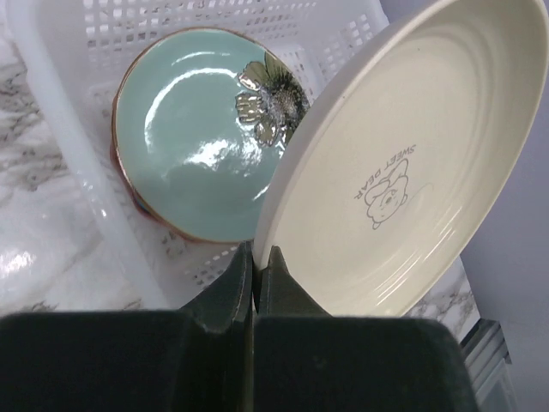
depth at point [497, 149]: 8.1 in.
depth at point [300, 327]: 1.3 in.
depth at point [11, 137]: 10.7 in.
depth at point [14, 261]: 10.5 in.
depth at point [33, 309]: 10.7 in.
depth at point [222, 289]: 3.7 in.
